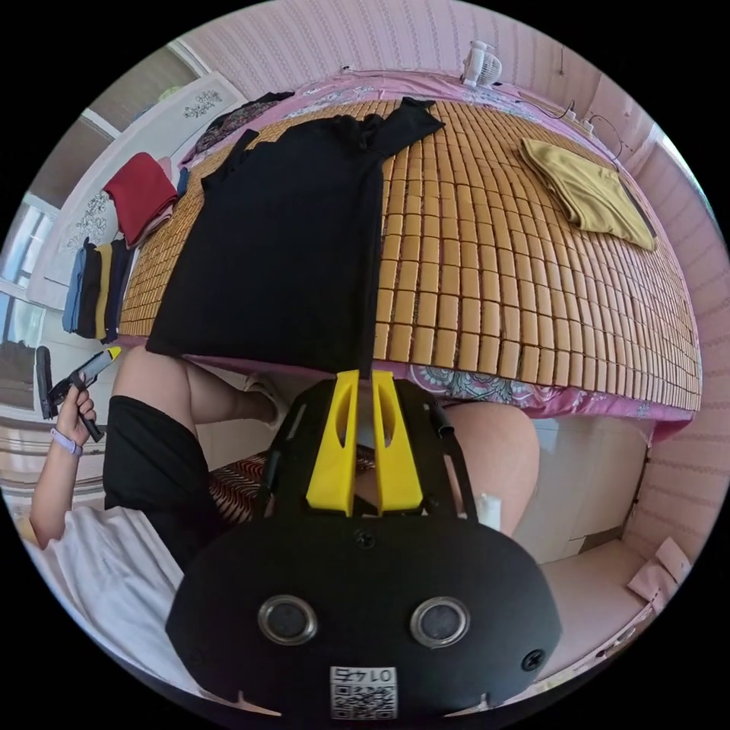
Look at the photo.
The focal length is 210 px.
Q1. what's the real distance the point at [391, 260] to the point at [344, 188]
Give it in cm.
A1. approximately 21.5 centimetres

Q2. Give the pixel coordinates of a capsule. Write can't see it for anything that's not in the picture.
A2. can't see it

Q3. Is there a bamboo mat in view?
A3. yes

